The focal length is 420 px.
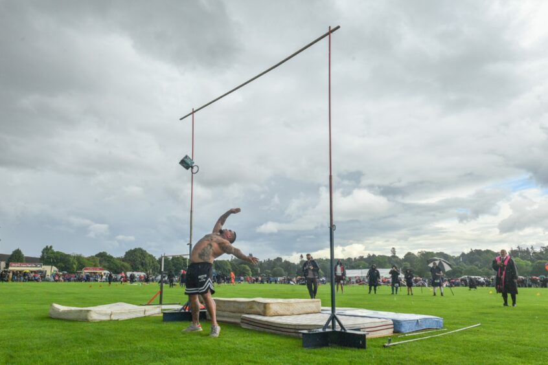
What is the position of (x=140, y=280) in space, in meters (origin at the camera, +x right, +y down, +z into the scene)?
(-24.58, 18.03, 76.69)

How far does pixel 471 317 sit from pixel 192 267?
7960mm

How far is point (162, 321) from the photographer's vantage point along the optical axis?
9500mm

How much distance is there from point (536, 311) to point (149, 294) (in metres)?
20.1

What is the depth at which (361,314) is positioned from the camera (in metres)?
9.27

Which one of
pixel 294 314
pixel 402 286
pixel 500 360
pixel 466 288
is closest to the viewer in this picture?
pixel 500 360

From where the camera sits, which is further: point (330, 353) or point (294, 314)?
point (294, 314)

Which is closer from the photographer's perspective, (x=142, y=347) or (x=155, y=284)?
(x=142, y=347)

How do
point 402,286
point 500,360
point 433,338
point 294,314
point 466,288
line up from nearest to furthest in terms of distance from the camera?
point 500,360, point 433,338, point 294,314, point 466,288, point 402,286

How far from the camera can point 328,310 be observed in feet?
35.3

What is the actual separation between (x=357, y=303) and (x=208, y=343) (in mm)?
11305

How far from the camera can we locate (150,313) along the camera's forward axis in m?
10.7

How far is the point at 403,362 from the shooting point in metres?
5.38

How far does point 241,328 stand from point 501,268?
12.4 meters

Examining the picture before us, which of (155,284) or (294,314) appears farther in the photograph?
(155,284)

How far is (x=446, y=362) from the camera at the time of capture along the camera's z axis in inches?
215

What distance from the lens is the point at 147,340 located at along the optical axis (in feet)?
22.6

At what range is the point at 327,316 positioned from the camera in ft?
29.4

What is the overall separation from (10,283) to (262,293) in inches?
1475

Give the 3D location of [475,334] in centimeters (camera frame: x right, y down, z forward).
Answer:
(385, 290, 796)

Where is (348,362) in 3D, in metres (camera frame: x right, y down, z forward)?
(0.96, 2.30, 5.35)

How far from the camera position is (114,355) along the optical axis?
5.68m

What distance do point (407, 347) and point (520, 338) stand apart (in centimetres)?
259
